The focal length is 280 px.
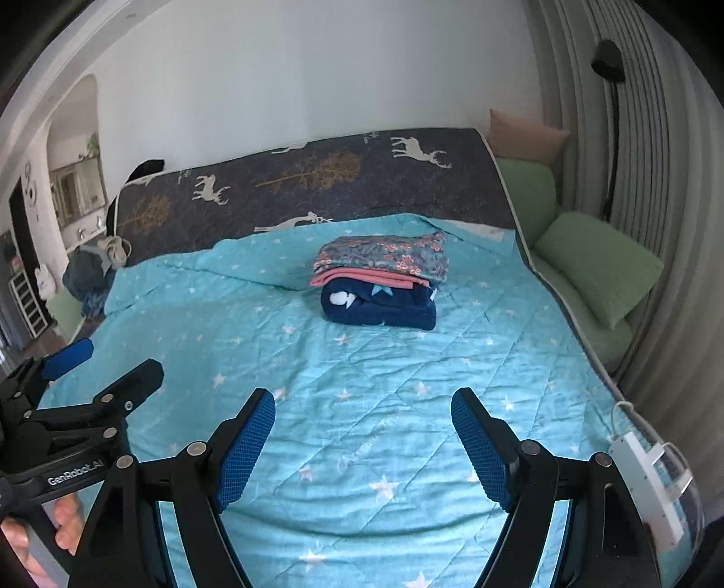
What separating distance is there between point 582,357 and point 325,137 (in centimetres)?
130.3

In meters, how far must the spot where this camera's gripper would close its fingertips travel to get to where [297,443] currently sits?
0.214

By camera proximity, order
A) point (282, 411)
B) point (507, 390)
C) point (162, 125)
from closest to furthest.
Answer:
point (282, 411) → point (507, 390) → point (162, 125)

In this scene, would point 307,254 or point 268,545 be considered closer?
point 268,545

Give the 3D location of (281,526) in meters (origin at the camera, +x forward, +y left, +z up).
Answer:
(0.210, 0.081, -0.204)

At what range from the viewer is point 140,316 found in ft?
2.275

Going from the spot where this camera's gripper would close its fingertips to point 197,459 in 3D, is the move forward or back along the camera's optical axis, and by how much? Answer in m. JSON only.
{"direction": "back", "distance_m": 0.065}

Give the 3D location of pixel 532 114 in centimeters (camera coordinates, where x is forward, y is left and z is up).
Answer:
(95.4, -87.6, 106.1)

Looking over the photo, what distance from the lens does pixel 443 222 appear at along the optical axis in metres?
0.876

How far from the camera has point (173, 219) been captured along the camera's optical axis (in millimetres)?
1040

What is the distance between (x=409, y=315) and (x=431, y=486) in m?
0.282

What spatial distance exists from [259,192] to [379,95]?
721mm

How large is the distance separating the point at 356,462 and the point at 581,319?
744 mm

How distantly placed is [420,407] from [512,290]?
1.604ft

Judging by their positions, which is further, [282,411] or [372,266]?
[372,266]

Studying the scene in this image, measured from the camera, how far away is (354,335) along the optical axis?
1.529 ft

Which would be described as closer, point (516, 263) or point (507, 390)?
point (507, 390)

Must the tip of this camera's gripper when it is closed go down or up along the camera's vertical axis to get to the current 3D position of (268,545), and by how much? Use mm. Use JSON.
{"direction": "down", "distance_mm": 181}

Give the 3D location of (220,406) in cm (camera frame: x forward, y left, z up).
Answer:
(34.4, 20.3, -12.4)

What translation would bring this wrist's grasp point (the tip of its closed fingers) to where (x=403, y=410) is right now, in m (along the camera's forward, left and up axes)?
(0.209, -0.049, -0.080)

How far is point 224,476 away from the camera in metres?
0.064

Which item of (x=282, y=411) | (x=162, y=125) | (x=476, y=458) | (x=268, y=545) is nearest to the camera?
(x=476, y=458)

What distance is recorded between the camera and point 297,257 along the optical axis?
83.3 centimetres

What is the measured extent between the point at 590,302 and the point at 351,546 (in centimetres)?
89.5

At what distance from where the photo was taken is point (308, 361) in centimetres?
41.6

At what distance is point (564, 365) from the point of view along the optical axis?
463 millimetres

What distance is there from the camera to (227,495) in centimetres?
6.2
